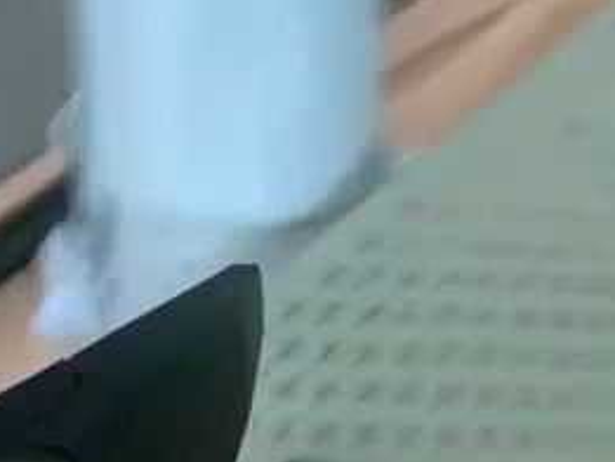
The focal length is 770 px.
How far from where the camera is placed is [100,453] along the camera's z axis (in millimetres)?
66

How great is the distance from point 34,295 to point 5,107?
1.192 meters

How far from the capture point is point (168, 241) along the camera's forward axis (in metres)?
0.257

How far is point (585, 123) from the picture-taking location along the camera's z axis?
405 mm

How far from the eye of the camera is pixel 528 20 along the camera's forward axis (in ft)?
1.428

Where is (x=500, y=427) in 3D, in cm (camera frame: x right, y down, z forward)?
(8.7, 8.8, 34.3)

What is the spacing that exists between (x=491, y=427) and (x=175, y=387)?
0.291 m

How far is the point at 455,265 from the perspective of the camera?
0.374 meters

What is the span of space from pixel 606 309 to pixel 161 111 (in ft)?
0.787

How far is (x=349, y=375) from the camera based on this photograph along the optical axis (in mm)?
354

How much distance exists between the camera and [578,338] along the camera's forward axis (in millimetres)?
357

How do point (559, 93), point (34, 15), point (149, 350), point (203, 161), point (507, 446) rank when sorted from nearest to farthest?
point (149, 350) < point (203, 161) < point (507, 446) < point (559, 93) < point (34, 15)

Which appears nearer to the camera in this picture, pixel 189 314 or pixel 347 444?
pixel 189 314

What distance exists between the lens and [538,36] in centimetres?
42.9

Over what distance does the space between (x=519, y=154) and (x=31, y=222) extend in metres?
0.246

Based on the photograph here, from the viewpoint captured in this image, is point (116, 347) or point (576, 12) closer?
point (116, 347)

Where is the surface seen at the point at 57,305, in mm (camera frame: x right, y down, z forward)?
(-95, 28, 313)

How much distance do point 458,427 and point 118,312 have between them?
15.8cm

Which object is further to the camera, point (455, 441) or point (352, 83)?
point (455, 441)

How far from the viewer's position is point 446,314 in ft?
1.195

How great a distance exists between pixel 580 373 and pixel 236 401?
11.45 inches

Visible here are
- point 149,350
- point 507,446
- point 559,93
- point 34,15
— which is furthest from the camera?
point 34,15

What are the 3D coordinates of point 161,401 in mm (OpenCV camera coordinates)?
(-13, 16, 76)
